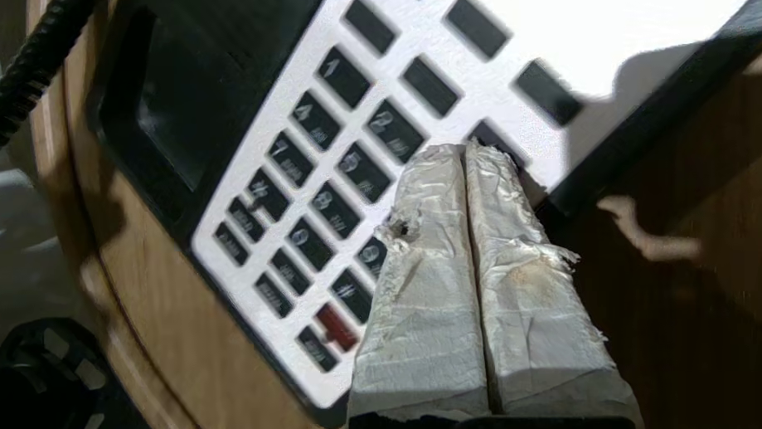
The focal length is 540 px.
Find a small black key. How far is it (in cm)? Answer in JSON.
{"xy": [536, 82], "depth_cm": 12.6}
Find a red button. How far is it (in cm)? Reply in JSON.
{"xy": [337, 331], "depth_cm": 17.4}
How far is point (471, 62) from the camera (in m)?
0.133
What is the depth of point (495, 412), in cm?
7.0
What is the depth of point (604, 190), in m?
0.126
